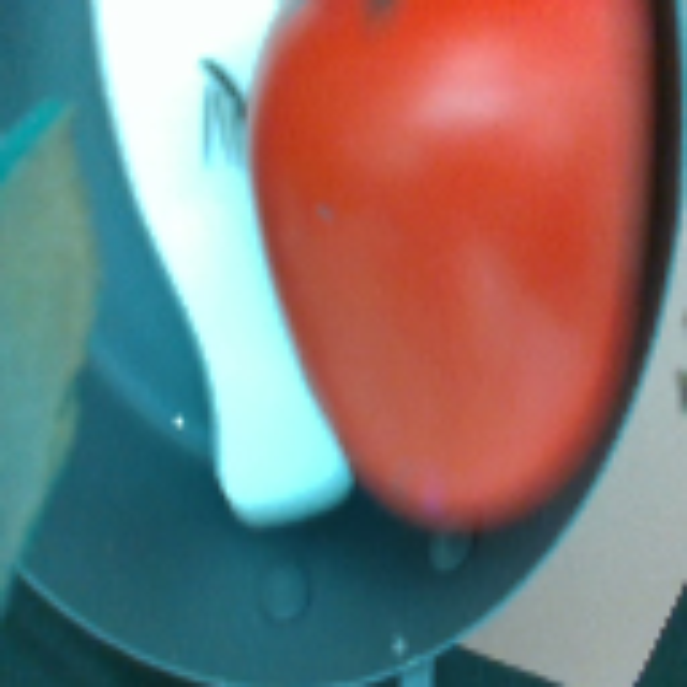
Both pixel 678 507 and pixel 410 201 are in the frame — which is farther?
pixel 678 507

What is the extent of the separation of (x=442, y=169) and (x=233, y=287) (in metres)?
0.057

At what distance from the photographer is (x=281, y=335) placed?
0.518ft

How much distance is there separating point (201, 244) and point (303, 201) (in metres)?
0.034

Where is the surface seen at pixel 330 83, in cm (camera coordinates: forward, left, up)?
(11.8, 0.2, 3.6)

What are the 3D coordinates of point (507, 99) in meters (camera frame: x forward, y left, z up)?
(0.116, -0.029, 0.033)

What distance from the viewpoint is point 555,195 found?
0.121 metres

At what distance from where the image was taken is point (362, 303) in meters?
0.130

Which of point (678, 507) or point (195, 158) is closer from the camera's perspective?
point (195, 158)

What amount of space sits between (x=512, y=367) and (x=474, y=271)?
0.056 ft

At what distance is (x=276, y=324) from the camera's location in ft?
0.515

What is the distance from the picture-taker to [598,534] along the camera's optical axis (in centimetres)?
19.7

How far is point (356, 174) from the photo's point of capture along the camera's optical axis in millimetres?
121

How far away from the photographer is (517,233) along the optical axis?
0.402 feet

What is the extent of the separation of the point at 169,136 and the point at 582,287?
0.292ft

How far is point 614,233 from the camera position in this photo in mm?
125

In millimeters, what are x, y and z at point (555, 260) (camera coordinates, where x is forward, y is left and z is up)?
(124, -40, 13)

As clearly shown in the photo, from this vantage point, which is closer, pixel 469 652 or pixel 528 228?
pixel 528 228

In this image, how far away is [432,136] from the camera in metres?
0.117
